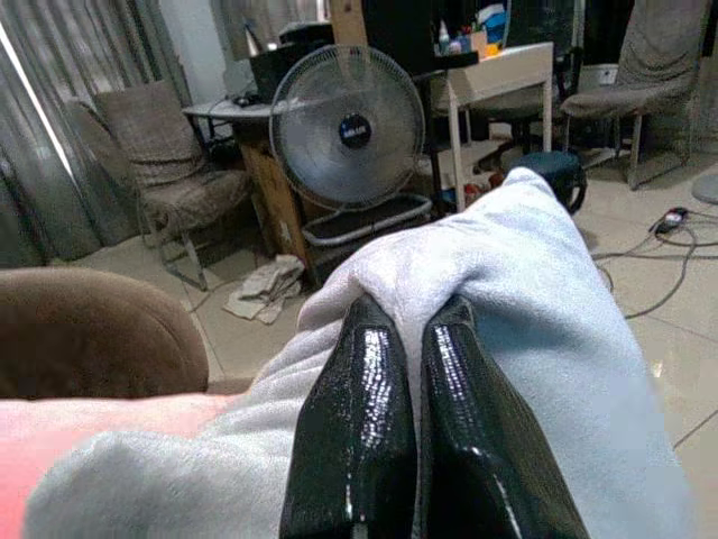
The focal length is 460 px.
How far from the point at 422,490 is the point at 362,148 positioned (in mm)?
1278

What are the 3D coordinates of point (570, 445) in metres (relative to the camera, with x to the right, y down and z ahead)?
(0.047, 0.039, 0.101)

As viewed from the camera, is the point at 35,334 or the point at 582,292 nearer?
the point at 582,292

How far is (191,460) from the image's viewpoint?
0.075 meters

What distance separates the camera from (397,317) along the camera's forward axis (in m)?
0.083

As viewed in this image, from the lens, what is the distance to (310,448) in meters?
0.063

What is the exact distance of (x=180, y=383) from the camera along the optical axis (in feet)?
2.419

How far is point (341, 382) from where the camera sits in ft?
0.223

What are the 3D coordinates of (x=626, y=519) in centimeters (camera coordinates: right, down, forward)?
(5.8, 5.5, 10.0)

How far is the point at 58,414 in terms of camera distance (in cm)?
51.9

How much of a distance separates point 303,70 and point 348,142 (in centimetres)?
22.4

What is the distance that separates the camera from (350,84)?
1.261 metres

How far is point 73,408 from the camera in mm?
532

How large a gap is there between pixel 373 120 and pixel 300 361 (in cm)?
122.4

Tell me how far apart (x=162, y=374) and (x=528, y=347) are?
28.25 inches

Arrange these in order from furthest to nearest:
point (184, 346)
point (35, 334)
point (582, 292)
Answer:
point (184, 346) → point (35, 334) → point (582, 292)

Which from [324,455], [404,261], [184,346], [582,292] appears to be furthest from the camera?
[184,346]

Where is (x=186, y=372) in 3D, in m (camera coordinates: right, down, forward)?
(-0.280, 0.170, 0.748)

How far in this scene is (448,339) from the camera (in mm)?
74

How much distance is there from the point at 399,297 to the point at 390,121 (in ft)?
4.221

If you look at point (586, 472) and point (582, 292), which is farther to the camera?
point (582, 292)

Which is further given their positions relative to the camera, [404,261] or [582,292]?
[582,292]
